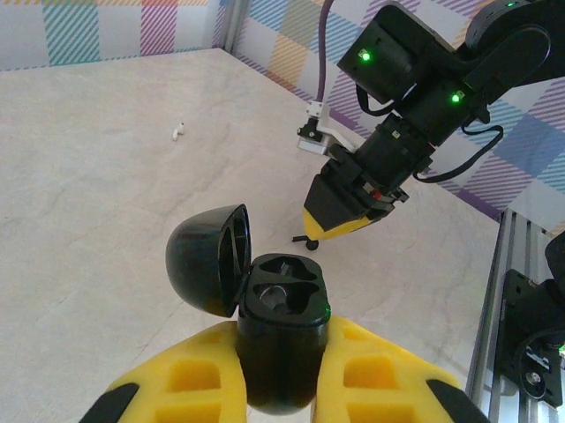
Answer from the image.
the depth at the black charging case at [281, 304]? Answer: Approximately 0.084 meters.
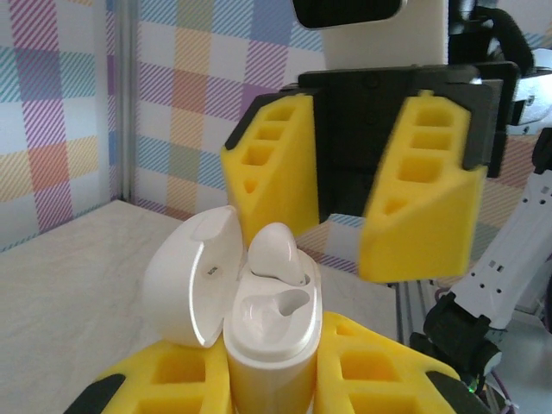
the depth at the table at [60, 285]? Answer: Approximately 0.559 meters.
